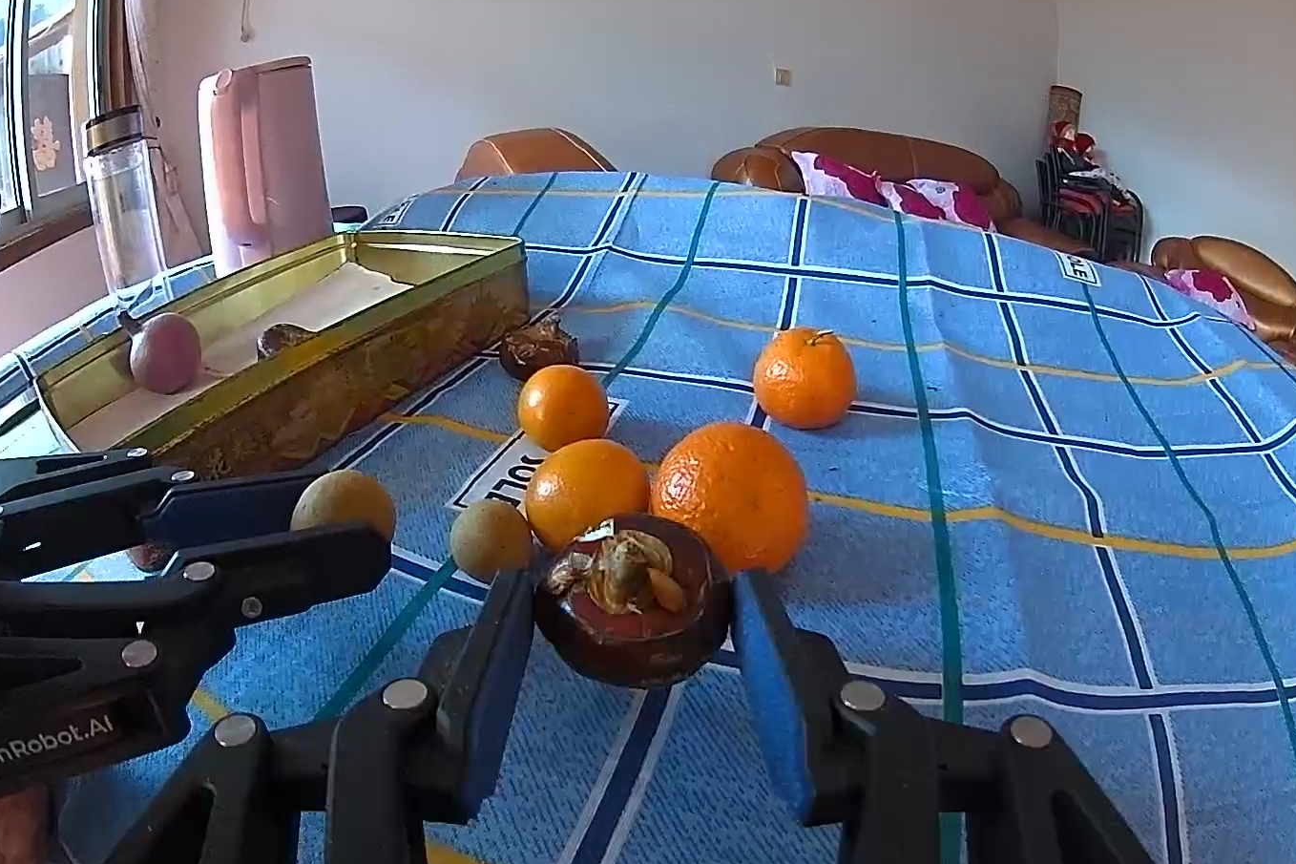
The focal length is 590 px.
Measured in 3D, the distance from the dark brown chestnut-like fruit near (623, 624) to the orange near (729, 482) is 6 cm.
